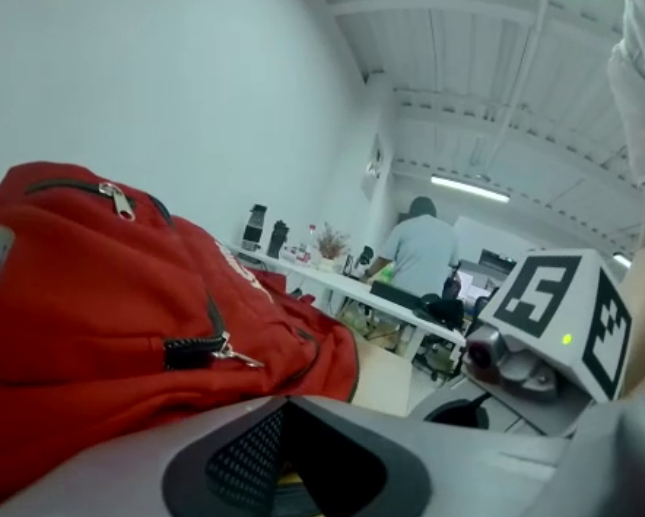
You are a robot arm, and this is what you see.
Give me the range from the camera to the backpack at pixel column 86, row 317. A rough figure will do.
The depth is 5 centimetres.
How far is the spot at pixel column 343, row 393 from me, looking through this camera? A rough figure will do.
19 centimetres.
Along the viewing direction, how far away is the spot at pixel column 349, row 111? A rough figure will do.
The depth is 195 centimetres.
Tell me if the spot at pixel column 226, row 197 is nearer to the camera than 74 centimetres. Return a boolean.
false
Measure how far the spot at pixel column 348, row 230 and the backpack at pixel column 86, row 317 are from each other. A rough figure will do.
Roughly 211 centimetres.
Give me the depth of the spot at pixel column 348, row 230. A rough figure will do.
211 centimetres.
